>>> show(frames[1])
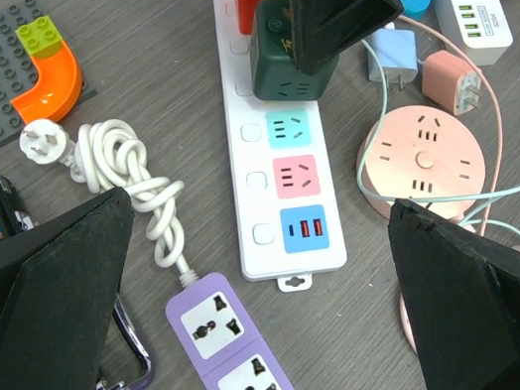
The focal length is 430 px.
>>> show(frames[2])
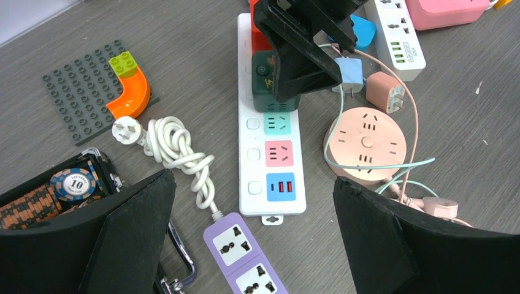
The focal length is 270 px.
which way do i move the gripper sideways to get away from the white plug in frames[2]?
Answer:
Right
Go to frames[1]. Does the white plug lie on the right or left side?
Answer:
Left
